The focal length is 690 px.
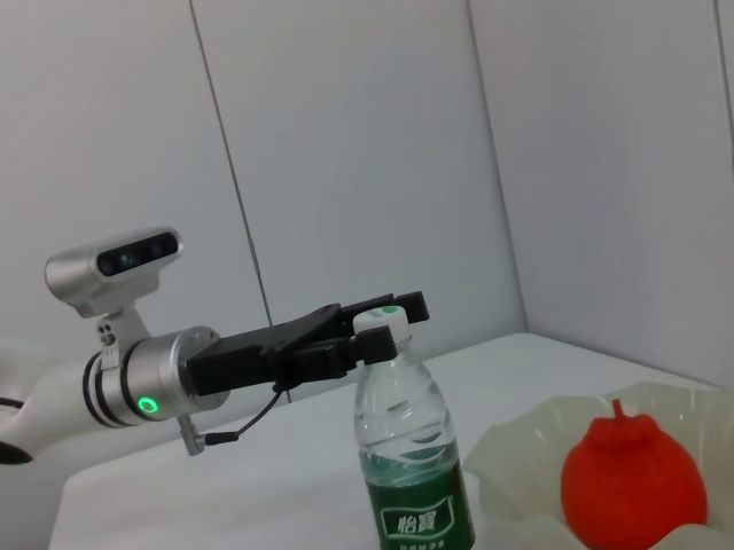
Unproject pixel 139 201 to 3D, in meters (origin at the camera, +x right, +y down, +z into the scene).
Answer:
(-0.266, -0.085, 0.788)

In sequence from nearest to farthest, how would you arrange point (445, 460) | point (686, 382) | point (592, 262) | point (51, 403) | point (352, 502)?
point (445, 460) < point (51, 403) < point (352, 502) < point (686, 382) < point (592, 262)

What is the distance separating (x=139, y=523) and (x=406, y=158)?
0.516 m

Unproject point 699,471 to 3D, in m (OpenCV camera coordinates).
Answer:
(0.198, 0.119, 0.428)

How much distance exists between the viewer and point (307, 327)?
43.7 cm

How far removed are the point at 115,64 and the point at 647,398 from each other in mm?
631

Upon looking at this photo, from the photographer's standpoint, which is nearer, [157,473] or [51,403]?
[51,403]

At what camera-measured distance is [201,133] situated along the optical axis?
79.9 centimetres

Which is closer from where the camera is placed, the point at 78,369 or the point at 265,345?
the point at 265,345

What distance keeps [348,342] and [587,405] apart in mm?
219

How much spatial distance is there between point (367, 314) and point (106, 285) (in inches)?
6.81

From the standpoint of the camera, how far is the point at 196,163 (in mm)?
802

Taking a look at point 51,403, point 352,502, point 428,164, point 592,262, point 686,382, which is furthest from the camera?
point 428,164

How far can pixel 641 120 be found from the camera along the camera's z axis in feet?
2.084

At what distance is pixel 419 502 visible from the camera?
15.98 inches

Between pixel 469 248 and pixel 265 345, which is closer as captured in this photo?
pixel 265 345

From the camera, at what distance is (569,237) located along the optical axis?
0.794 meters

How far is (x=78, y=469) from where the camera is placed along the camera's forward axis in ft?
2.608

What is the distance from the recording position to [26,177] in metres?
0.749

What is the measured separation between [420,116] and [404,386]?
1.786ft

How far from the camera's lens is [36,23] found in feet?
2.417

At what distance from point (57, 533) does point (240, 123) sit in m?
0.467

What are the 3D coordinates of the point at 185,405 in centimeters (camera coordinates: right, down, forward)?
(-12.2, 8.3, 44.9)
